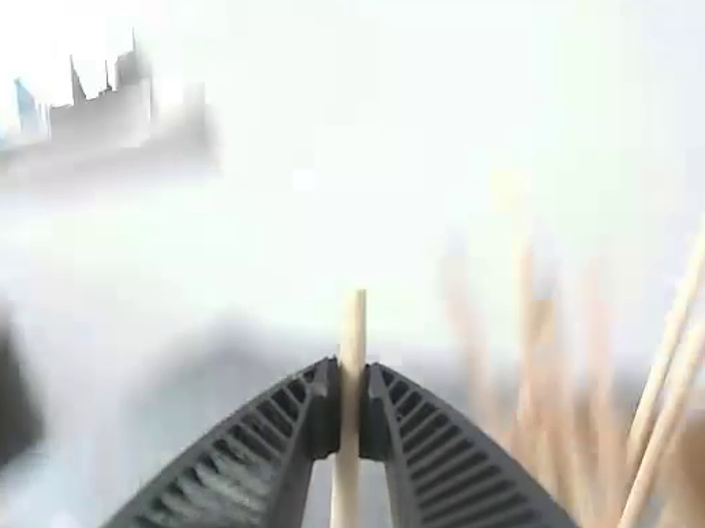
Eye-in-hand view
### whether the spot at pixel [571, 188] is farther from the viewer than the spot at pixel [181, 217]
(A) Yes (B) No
B

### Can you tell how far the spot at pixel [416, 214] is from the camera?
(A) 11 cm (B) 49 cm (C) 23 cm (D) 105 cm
B

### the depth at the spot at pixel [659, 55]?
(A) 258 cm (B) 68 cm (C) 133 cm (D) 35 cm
D

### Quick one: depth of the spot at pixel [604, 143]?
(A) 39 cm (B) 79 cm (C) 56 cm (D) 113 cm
A

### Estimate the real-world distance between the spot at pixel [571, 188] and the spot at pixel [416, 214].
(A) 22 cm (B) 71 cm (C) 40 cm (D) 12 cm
D

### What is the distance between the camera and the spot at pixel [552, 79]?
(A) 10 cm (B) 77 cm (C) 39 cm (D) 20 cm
C

